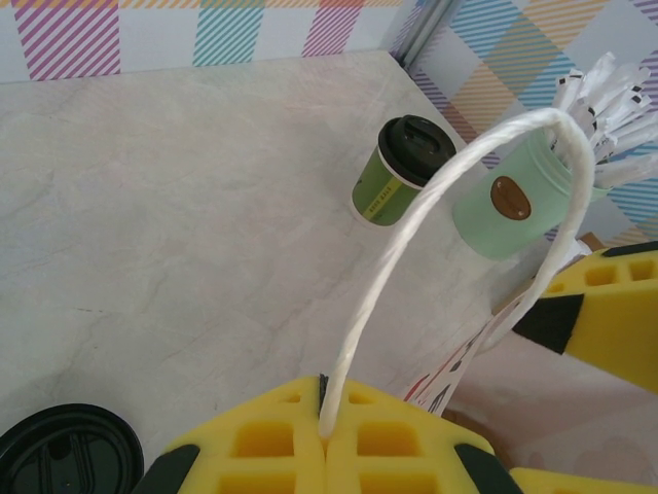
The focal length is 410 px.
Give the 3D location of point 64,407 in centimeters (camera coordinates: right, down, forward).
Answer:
(-16.5, 10.1, 25.5)

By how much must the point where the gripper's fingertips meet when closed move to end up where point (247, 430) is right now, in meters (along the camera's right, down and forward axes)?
(-0.014, -0.003, -0.022)

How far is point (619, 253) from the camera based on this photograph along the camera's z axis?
0.141 metres

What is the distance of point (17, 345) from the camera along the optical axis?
29.2 centimetres

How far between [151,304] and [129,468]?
12.9 centimetres

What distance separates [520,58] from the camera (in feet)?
2.071

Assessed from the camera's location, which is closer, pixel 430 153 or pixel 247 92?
pixel 430 153

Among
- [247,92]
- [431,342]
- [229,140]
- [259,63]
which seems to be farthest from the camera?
[259,63]

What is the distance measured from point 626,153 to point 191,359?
24.95 inches

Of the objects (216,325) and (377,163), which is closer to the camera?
(216,325)

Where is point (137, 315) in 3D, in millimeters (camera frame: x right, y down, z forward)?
(-155, 56, 335)

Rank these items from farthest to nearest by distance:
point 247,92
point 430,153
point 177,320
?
point 247,92, point 430,153, point 177,320

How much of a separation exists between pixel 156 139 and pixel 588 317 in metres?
0.423

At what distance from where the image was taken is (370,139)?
573mm

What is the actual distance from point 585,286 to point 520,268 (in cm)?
46.0

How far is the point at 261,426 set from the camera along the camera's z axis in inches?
2.81

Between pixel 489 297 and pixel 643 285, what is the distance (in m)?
0.396

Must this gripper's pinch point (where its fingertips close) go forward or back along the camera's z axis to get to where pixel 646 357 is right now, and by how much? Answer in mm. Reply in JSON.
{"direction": "forward", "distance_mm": 43}

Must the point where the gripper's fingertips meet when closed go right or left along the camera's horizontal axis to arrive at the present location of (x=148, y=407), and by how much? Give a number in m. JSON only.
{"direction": "left", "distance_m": 0.133}

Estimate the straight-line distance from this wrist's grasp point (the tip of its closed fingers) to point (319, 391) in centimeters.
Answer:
1.3

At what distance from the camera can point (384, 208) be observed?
446 mm

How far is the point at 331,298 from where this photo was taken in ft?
1.361

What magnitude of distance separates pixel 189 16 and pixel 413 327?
42.5 cm

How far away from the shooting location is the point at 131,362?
31.5 cm

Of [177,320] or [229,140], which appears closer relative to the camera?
[177,320]

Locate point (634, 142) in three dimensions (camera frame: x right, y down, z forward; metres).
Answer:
(0.349, -0.118, 0.447)

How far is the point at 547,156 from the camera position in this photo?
0.430 meters
